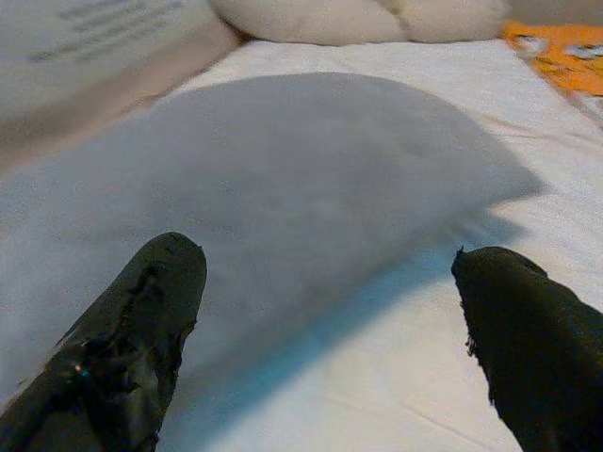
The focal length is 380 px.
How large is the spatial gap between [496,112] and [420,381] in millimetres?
493

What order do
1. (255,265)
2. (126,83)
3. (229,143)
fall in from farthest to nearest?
(126,83), (229,143), (255,265)

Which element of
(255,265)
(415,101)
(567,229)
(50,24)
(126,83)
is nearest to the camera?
(255,265)

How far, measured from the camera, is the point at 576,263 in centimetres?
34.1

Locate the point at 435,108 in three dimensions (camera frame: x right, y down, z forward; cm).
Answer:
(10.5, -8.6, 29.4)

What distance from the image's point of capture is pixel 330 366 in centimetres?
26.9

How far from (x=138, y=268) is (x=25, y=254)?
5.83 inches

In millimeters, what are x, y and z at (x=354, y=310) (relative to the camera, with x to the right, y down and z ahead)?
(43, 69, 300)

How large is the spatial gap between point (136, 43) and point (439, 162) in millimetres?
659

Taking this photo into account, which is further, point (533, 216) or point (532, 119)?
point (532, 119)

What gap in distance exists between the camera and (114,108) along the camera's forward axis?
2.110 ft

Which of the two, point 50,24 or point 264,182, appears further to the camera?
point 50,24

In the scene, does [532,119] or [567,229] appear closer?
[567,229]

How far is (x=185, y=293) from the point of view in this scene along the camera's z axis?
8.5 centimetres

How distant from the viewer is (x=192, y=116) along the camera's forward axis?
0.256m

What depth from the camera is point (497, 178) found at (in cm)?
28.3

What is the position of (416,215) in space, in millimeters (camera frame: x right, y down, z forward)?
(72, -4, 234)

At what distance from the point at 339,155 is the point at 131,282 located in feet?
0.563

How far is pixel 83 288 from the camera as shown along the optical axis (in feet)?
0.548

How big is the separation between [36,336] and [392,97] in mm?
260

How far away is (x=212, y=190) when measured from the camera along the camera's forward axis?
0.659ft

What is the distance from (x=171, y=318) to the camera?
76 mm

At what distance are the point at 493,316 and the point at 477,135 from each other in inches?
9.78
